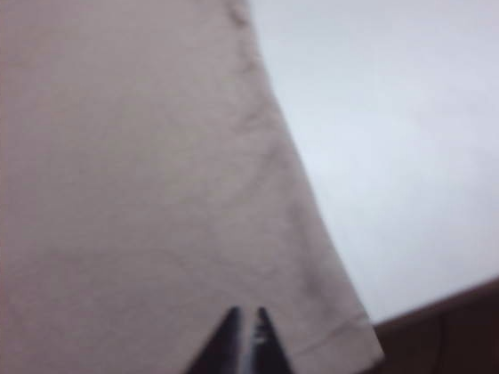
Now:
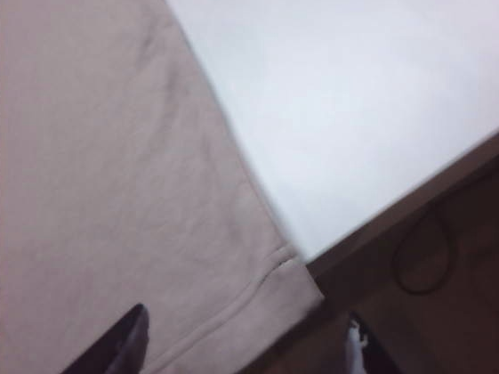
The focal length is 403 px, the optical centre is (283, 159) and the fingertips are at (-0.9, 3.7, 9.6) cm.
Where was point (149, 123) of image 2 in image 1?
[240, 179]
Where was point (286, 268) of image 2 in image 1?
[361, 323]
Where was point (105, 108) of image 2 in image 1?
[195, 154]
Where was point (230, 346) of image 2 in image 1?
out of view
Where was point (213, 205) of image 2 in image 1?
[291, 259]
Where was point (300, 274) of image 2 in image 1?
[374, 331]
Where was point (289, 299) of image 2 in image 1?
[363, 348]
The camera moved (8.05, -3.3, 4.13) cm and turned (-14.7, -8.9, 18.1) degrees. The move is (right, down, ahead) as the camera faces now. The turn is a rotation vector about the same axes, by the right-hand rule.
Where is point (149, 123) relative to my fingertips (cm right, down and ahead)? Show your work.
In image 1: (240, 179)
Lens distortion: small
With the camera's turn undone = (240, 179) rotated by (14.7, 8.9, -18.1) degrees = (294, 79)
Parallax in x = 294 − 149 = 145 px
Pixels from centre = 294 − 283 = 11 px
Depth = (focal length × move right − pixels from centre × move ahead) / parallax = (403 × 8.05 − 11 × 4.13) / 145 = (3244.15 − 45.43) / 145 = 3198.72 / 145 = 22.1 cm
Right of the camera = (x − centre x) × depth / focal length = (149 − 283) × 22.1 / 403 = -7.3 cm
Down from the camera = (y − centre y) × depth / focal length = (123 − 159) × 22.1 / 403 = -2.0 cm
Offset = (right, down, depth) − fingertips = (-7.3, -2.0, 22.1) − (-0.9, 3.7, 9.6) = (-6.4, -5.7, 12.5) cm
Is that point where the fingertips would close? no
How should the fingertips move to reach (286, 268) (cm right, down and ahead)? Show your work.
In image 1: (361, 323)
Lens distortion: small
With the camera's turn undone = (361, 323) rotated by (14.7, 8.9, -18.1) degrees = (452, 177)
Parallax in x = 452 − 286 = 166 px
Pixels from centre = 452 − 283 = 169 px
Depth = (focal length × move right − pixels from centre × move ahead) / parallax = (403 × 8.05 − 169 × 4.13) / 166 = (3244.15 − 697.97) / 166 = 2546.18 / 166 = 15.3 cm
Right of the camera = (x − centre x) × depth / focal length = (286 − 283) × 15.3 / 403 = 0.1 cm
Down from the camera = (y − centre y) × depth / focal length = (268 − 159) × 15.3 / 403 = 4.1 cm
Offset = (right, down, depth) − fingertips = (0.1, 4.1, 15.3) − (-0.9, 3.7, 9.6) = (1.0, 0.4, 5.7) cm
Is that point where the fingertips would close? no
